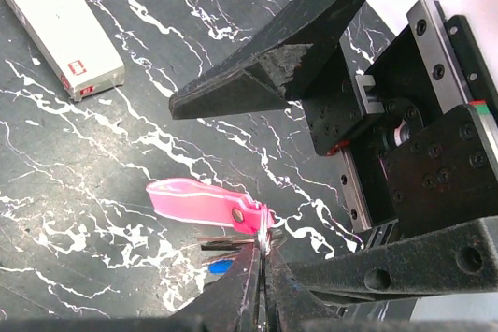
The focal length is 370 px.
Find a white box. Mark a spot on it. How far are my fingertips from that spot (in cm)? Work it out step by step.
Where the fingertips would meet: at (261, 249), depth ≈ 14.9 cm
White box: at (49, 6), depth ≈ 32.0 cm
Ahead = object depth − fingertip depth = 32.0 − 14.9 = 17.1 cm
Right of the fingertips ≈ -19.0 cm
Down from the fingertips ≈ -19.3 cm
Distance = √(ahead² + right² + down²) = √(17.1² + (-19.0)² + (-19.3)²) = 32.0 cm
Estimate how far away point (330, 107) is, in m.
0.191
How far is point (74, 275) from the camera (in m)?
0.341
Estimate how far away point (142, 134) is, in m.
0.384
